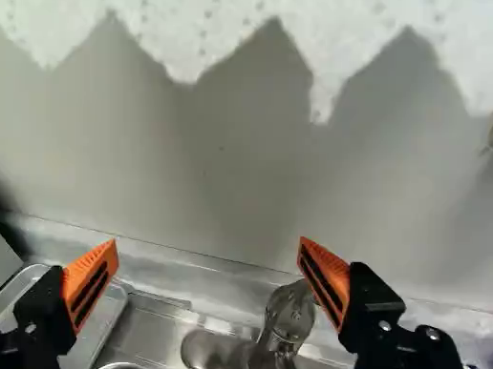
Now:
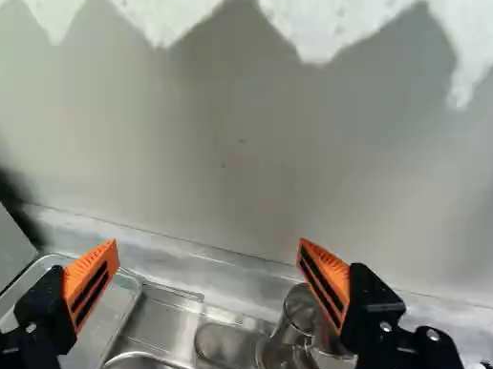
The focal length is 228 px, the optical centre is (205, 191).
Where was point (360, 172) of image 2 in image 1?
[337, 177]
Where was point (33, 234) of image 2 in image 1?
[17, 243]
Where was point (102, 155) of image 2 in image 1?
[85, 163]
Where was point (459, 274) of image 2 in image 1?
[441, 276]
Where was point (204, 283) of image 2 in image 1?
[190, 291]
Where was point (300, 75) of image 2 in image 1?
[273, 83]
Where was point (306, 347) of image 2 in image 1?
[288, 354]
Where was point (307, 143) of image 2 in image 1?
[284, 149]
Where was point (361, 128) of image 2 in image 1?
[335, 134]
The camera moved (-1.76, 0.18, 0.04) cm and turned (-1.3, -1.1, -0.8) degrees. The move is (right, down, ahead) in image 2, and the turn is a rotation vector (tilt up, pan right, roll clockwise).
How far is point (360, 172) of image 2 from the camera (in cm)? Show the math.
Same point in image 1: (337, 177)
Lens distortion: small
Without the rotation = (337, 177) rotated by (1.3, 1.1, 0.8) degrees = (343, 174)
Parallax in x = 343 - 360 = -17 px
Pixels from centre = 343 - 205 = 138 px
Depth = (focal length · move right - pixels from centre · move ahead) / parallax = (228 · (-1.76) - 138 · 0.04) / (-17) = (-401.28 - 5.52) / (-17) = -406.8 / (-17) = 23.9 cm
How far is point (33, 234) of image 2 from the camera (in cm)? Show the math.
Same point in image 1: (17, 243)
Lens distortion: small
Without the rotation = (17, 243) rotated by (1.3, 1.1, 0.8) degrees = (24, 234)
Parallax in x = 24 - 33 = -9 px, too small to triangulate
Depth ≈ 48.8 cm
